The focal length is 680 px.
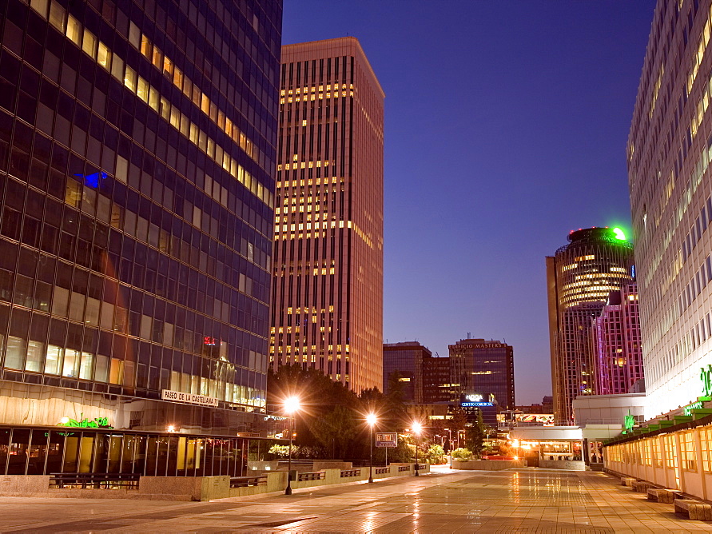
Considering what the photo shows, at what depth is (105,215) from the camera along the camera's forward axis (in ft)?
160

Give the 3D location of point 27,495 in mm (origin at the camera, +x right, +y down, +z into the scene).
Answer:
(-16999, 11812, 35443)

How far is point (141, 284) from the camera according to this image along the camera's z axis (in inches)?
2059

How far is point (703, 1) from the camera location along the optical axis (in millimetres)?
47318

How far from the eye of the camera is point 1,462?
39.7 metres

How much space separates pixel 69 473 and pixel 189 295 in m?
21.8

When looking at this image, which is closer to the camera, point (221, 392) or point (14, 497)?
point (14, 497)

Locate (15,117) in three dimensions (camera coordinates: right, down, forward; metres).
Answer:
(-20.30, -8.94, 40.86)

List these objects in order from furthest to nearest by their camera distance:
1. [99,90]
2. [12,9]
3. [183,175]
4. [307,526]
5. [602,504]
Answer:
[183,175] > [99,90] > [12,9] > [602,504] > [307,526]

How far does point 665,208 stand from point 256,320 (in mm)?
43706

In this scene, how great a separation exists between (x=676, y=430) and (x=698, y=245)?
24840 millimetres

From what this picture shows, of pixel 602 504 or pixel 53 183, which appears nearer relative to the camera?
pixel 602 504

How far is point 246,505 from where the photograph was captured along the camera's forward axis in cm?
3240

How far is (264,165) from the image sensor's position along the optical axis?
77119mm

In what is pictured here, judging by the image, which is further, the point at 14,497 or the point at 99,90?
the point at 99,90

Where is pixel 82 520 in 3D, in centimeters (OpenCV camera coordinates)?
(-976, 903, 2441)

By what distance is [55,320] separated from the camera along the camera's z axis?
43.0 metres

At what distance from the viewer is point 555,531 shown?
73.0 feet

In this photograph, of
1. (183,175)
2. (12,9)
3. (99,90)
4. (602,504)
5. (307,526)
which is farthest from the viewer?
(183,175)

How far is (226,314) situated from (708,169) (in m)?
42.9

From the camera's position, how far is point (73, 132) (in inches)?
1799

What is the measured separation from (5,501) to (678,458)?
111 ft

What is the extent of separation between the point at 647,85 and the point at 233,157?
47.1 m
